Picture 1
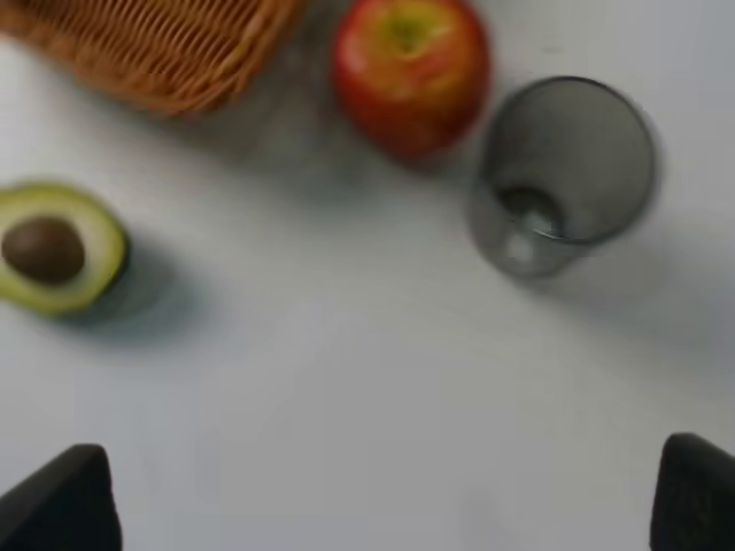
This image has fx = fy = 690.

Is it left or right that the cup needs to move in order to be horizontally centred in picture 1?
left
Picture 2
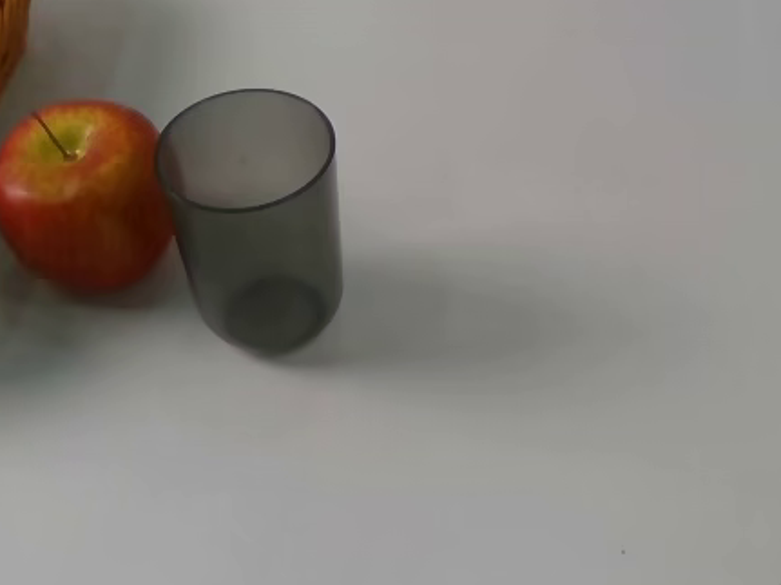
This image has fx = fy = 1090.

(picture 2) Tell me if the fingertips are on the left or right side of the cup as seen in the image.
right
